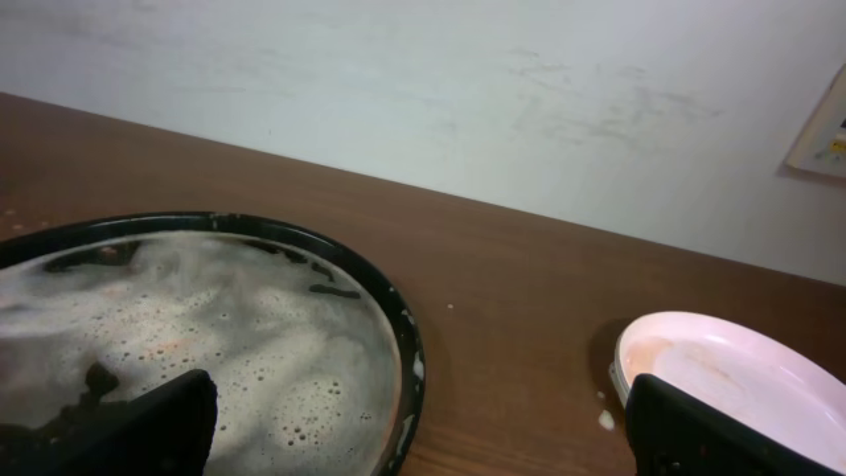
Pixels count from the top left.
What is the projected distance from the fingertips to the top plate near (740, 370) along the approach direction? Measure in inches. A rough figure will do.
9 inches
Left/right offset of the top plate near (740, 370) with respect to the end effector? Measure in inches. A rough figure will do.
11 inches right
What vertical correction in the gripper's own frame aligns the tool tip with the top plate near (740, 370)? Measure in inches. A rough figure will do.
7 inches down
